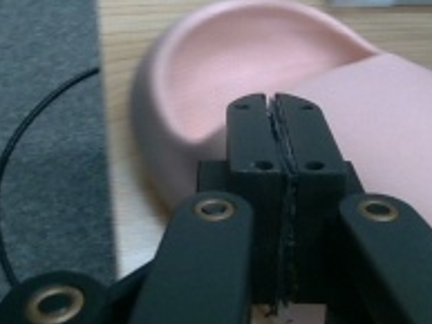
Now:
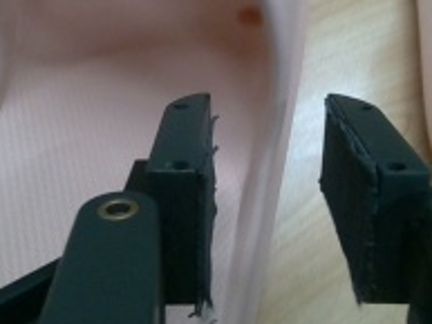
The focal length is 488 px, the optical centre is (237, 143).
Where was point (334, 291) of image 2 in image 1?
out of view
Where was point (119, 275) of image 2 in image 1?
on the gripper
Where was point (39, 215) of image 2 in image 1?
out of view
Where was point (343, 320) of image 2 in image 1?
out of view
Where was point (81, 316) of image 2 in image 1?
on the gripper
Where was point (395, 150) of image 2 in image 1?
on the gripper
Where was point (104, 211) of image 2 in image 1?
on the gripper
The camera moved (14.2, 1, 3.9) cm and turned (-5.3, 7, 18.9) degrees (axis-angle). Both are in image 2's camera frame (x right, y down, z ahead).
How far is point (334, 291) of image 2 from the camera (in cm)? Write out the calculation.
Match in image 1: out of view, so can't triangulate
Depth by eye ≈ 15.4 cm
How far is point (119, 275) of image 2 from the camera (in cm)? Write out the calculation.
Match in image 1: it moves with the camera, so can't triangulate
Depth by eye ≈ 6.0 cm
